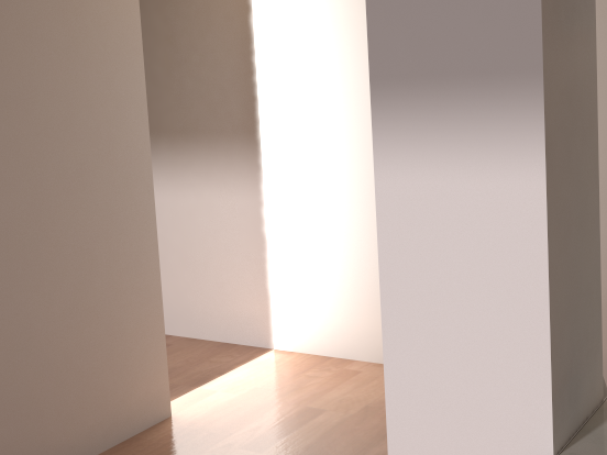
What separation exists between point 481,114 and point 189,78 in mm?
4256

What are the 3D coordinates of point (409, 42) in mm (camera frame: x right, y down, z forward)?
(235, -412, 2174)

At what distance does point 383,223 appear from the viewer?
2.29 metres

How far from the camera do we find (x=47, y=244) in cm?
429

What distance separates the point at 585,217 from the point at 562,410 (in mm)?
451

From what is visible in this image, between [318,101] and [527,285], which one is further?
[318,101]

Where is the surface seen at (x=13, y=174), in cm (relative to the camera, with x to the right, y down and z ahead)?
(-124, -23, 410)

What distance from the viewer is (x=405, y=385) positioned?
91.9 inches

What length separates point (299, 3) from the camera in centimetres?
566

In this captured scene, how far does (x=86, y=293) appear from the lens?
452 centimetres

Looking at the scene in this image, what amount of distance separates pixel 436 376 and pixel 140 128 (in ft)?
9.39

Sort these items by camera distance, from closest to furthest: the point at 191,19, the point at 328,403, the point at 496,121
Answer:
the point at 496,121, the point at 328,403, the point at 191,19

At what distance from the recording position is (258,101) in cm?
592

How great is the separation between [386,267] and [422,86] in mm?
433

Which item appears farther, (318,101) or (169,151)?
(169,151)

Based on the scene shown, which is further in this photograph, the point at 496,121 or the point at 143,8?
the point at 143,8

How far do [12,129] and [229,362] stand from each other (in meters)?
2.39

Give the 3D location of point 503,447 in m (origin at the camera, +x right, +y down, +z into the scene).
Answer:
(0.44, 0.49, 2.23)

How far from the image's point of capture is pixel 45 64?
423 centimetres

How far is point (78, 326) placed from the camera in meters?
4.48

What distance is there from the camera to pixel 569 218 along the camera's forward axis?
7.27 feet

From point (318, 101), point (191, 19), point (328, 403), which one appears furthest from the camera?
point (191, 19)

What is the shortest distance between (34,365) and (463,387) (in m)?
2.54
